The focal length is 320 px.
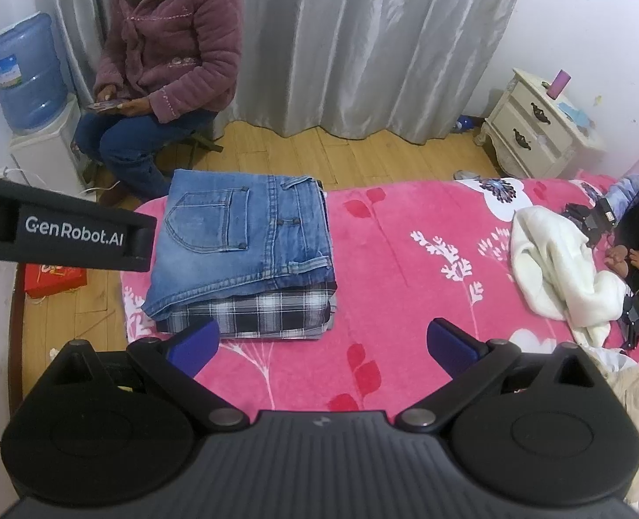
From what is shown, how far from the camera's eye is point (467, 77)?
127.8 centimetres

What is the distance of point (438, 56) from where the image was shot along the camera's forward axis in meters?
1.160

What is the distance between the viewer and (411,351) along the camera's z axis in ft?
1.629

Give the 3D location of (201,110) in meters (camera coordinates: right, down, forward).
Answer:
(-0.355, -0.441, 0.849)

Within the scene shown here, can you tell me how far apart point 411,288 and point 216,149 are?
107.1cm

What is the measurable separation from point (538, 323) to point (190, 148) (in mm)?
1325

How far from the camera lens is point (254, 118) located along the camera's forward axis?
1383mm

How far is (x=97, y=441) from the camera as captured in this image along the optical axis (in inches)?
1.64

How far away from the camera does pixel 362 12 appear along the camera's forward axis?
0.964 m

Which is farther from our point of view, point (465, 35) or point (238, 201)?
point (465, 35)

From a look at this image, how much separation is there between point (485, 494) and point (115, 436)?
63mm

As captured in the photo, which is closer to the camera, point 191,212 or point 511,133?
point 191,212

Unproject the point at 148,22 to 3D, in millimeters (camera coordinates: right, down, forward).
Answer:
(-447, -604, 584)

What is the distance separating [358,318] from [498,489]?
48.7 centimetres

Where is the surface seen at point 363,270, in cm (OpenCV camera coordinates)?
(7.7, 2.0, 56.0)

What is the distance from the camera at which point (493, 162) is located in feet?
5.196

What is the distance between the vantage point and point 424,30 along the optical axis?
1.074 metres

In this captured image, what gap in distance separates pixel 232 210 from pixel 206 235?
56 mm

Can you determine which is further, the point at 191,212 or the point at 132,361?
the point at 191,212

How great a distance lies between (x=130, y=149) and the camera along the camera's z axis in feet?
2.430

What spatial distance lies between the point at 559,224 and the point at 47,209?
84.7 cm

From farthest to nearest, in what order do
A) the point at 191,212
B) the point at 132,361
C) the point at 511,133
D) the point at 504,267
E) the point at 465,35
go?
the point at 511,133
the point at 465,35
the point at 504,267
the point at 191,212
the point at 132,361

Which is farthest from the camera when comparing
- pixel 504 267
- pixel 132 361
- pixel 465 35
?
pixel 465 35
